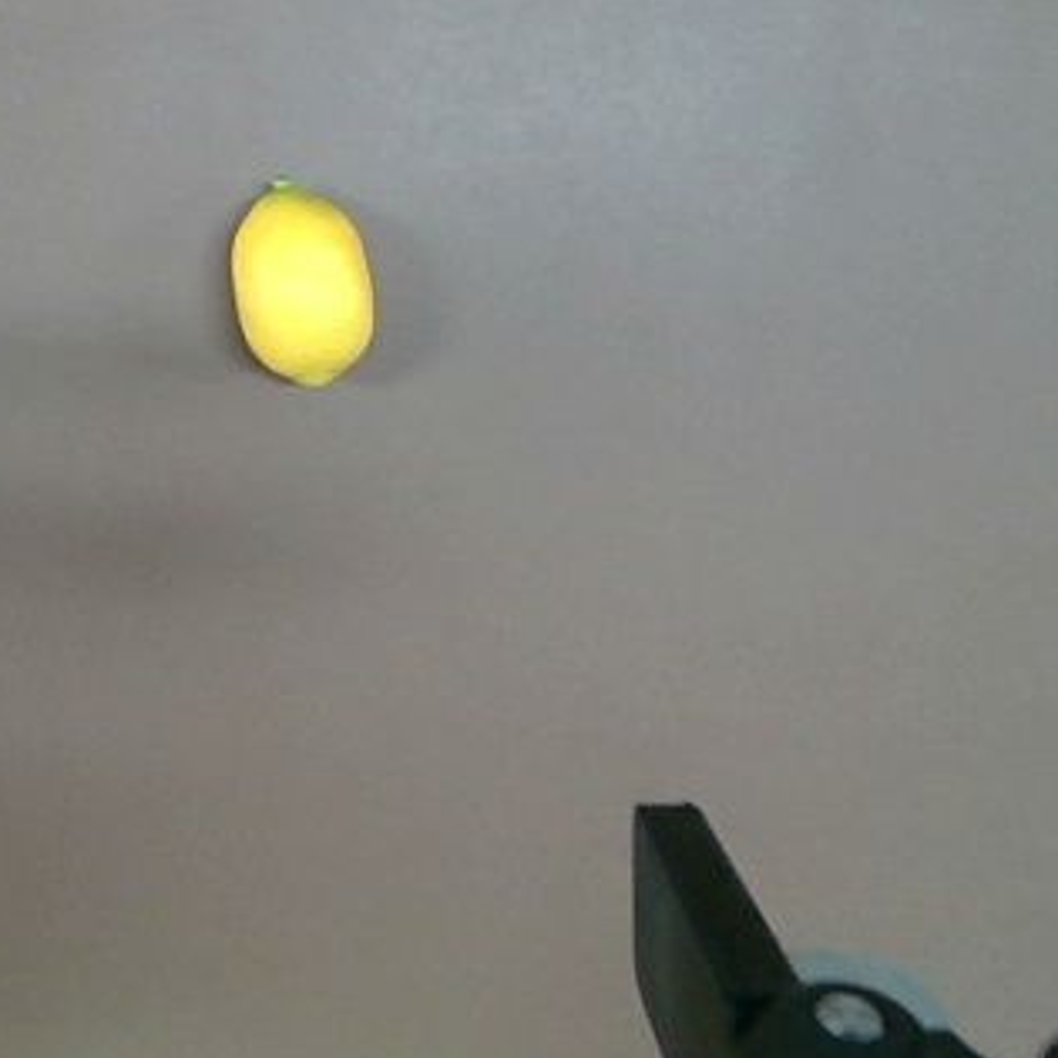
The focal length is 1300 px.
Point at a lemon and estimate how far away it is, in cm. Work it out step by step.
Location: (307, 303)
Endpoints: (302, 189), (302, 381)
Span in pixels = 381 - 189 = 192 px
Actual span ~ 8.4 cm
Depth = focal length * actual span / span in pixels = 1300 * 8.4 / 192 = 56.9 cm
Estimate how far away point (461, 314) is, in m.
0.615
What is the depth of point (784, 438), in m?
0.621
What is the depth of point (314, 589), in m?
0.632
